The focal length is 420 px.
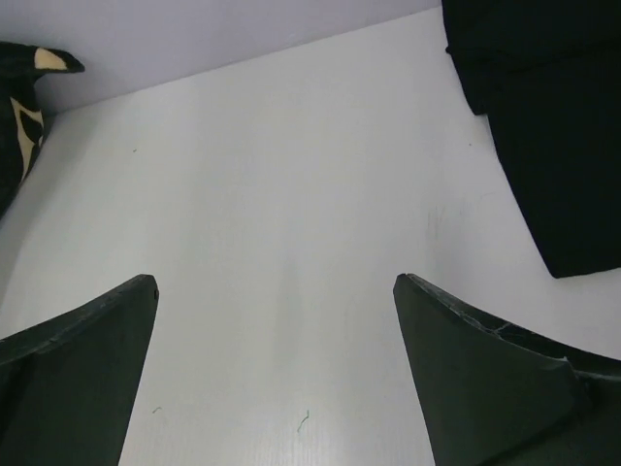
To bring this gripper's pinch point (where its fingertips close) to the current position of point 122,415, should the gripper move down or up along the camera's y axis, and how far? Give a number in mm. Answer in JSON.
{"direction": "down", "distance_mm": 34}

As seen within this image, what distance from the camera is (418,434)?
28.9cm

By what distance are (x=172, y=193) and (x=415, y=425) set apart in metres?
0.33

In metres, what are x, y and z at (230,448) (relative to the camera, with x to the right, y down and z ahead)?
(-0.063, 0.169, 0.325)

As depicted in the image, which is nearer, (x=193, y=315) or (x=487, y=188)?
(x=487, y=188)

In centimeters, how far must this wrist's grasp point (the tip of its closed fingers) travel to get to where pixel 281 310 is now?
21.4

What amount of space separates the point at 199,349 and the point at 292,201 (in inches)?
6.28

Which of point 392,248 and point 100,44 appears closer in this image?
point 392,248

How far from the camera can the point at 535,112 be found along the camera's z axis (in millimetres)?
335

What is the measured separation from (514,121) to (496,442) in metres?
0.31

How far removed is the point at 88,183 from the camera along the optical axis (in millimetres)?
512

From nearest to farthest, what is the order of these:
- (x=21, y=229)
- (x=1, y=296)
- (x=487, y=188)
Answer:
(x=487, y=188)
(x=1, y=296)
(x=21, y=229)

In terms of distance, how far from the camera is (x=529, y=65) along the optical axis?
346mm

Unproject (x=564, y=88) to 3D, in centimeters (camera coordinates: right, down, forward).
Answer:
(19.1, -10.9, 33.1)

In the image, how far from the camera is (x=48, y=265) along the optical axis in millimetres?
477

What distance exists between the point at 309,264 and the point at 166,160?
23.0 cm

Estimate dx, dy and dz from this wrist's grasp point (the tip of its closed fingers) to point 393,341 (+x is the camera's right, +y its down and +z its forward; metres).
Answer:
(0.075, 0.064, 0.170)

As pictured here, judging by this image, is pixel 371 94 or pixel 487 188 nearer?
pixel 487 188

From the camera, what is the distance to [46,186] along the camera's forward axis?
540 mm

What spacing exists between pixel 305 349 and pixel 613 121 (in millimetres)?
280

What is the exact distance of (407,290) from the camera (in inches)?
5.54

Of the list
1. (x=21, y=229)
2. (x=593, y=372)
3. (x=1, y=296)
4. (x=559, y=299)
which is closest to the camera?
(x=593, y=372)

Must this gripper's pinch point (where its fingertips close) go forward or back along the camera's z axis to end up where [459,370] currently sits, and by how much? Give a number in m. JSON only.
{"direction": "back", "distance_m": 0.048}

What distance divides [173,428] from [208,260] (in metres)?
0.15

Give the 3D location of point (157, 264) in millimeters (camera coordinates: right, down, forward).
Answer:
(-158, 33, 422)

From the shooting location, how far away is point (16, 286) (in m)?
0.48

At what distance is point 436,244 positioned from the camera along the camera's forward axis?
0.34 metres
